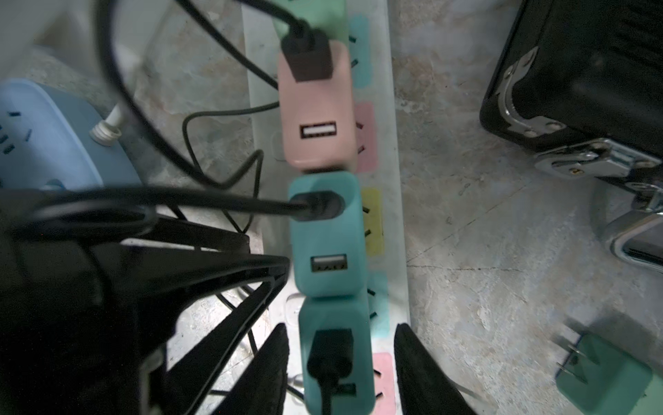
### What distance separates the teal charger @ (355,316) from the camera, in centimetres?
~8.0 centimetres

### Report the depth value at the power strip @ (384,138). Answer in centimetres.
~12.4 centimetres

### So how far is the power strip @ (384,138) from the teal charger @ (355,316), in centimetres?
~8.3 centimetres

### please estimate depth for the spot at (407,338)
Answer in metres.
~0.083 metres

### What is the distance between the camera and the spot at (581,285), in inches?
~6.0 inches

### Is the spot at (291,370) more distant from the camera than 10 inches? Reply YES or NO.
NO

